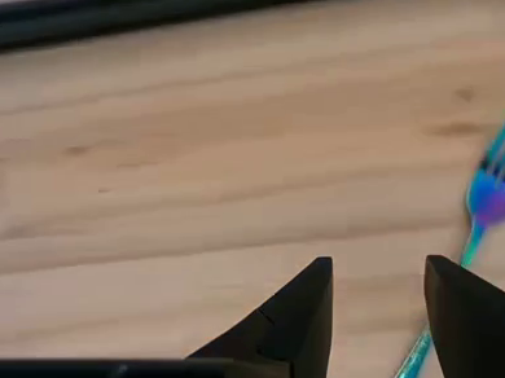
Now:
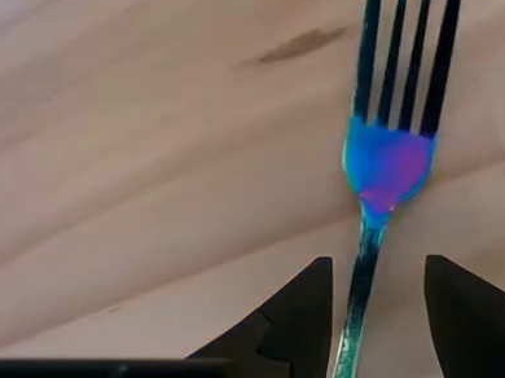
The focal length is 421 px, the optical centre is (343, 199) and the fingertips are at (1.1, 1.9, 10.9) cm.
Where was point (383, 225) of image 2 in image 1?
[482, 234]
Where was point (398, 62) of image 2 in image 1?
out of view
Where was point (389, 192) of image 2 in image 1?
[488, 218]
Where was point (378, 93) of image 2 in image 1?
[496, 163]
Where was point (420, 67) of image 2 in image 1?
out of view
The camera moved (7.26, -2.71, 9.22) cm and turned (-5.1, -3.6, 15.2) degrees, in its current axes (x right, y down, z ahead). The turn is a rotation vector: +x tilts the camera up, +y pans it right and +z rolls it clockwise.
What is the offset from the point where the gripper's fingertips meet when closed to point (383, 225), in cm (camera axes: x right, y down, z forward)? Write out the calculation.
In image 1: (482, 234)
Lens distortion: small
Without the rotation = (482, 234) rotated by (5.1, 3.6, -15.2) degrees = (511, 155)
Parallax in x = 511 - 383 = 128 px
Pixels from centre = 511 - 343 = 168 px
Depth = (focal length * move right - pixels from centre * move ahead) / parallax = (421 * 7.26 - 168 * 9.22) / 128 = (3056.46 - 1548.96) / 128 = 1507.5 / 128 = 11.8 cm
Right of the camera = (x - centre x) * depth / focal length = (383 - 343) * 11.8 / 421 = 1.1 cm
Down from the camera = (y - centre y) * depth / focal length = (225 - 199) * 11.8 / 421 = 0.7 cm
Offset = (right, down, depth) - fingertips = (1.1, 0.7, 11.8) - (1.1, 1.9, 10.9) = (0.0, -1.2, 0.9) cm
Between the fingers? maybe
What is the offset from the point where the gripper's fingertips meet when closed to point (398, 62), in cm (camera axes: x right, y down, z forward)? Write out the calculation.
In image 1: out of view, so can't triangulate
Depth by eye ≈ 12.1 cm
Right of the camera = (x - centre x) * depth / focal length = (398 - 343) * 12.1 / 421 = 1.6 cm
Down from the camera = (y - centre y) * depth / focal length = (62 - 199) * 12.1 / 421 = -3.9 cm
Offset = (right, down, depth) - fingertips = (1.6, -3.9, 12.1) - (1.1, 1.9, 10.9) = (0.5, -5.8, 1.2) cm
Between the fingers? no
